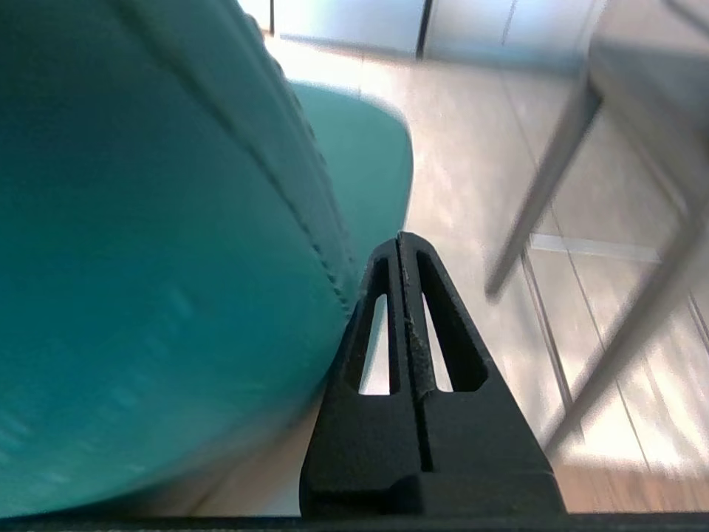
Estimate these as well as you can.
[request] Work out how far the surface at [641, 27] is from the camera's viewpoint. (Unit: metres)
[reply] ~1.803 metres
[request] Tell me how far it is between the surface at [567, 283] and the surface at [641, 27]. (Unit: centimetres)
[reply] ~126.0 centimetres
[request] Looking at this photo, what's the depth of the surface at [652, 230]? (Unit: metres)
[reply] ~1.409 metres
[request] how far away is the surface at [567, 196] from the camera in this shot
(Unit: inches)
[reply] ~58.4 inches
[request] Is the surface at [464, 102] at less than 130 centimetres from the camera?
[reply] No
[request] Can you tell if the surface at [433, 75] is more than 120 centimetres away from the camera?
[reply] Yes
